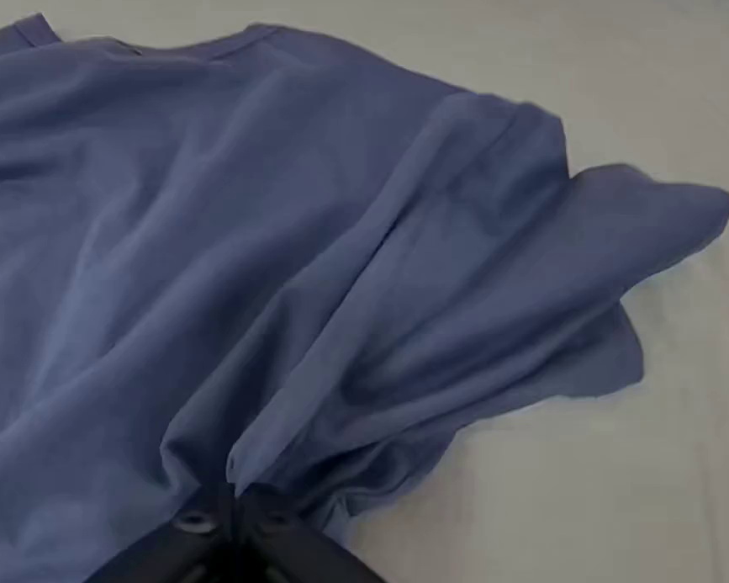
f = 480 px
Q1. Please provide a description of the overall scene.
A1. A blue garment lies rumpled across a plain, pale surface, with its neckline towards the upper left and folds running diagonally through the fabric. The dark fingers of a gripper are visible at the bottom edge of the image, meeting the cloth.

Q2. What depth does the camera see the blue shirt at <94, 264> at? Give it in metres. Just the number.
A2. 0.161

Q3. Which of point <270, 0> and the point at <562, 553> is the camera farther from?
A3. point <270, 0>

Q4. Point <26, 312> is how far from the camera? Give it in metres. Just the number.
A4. 0.156

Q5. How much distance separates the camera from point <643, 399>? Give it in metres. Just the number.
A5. 0.196

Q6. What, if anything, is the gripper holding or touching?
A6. A fold of blue fabric

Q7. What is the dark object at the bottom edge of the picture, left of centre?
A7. It is the pair of black fingers belonging to the gripper.

